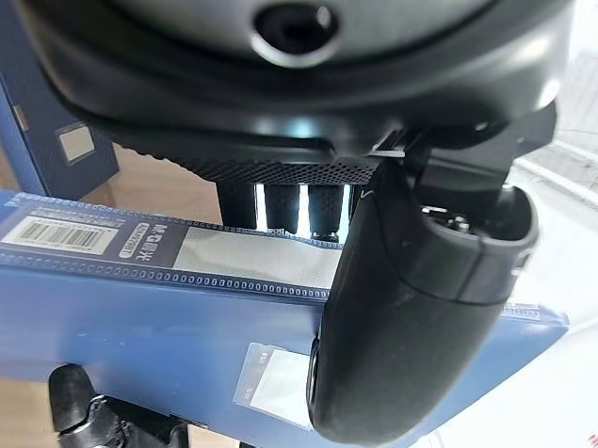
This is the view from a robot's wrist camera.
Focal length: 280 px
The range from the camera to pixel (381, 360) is 67 mm.
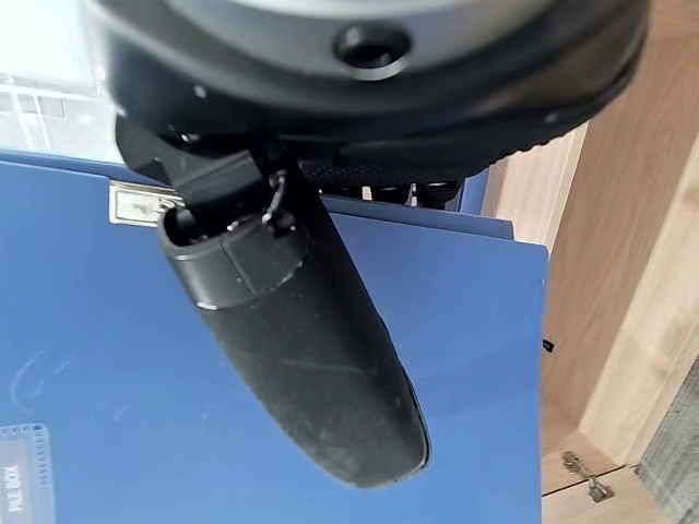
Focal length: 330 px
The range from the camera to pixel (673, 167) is 500 mm.
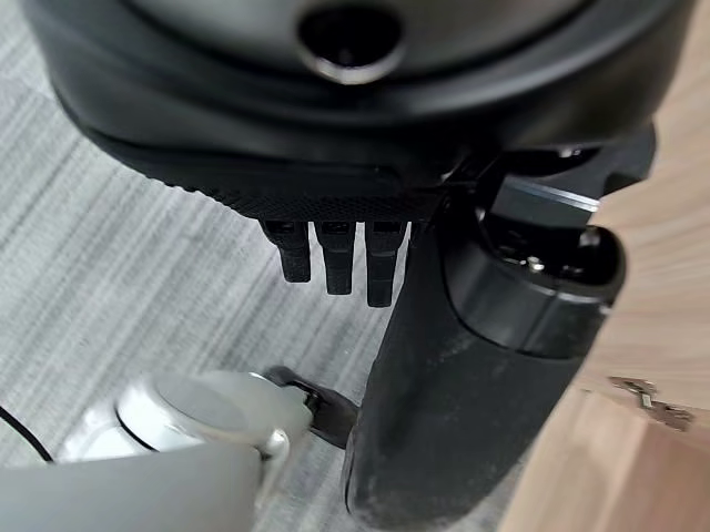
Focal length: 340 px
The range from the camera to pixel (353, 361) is 517 mm.
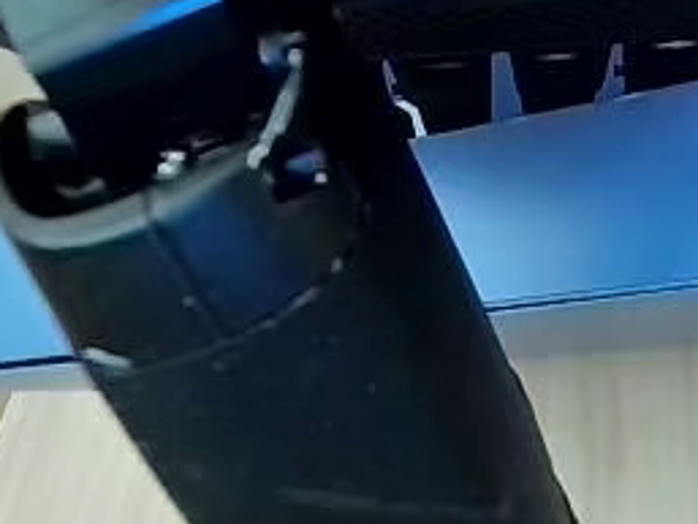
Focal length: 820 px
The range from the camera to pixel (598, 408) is 277 mm.
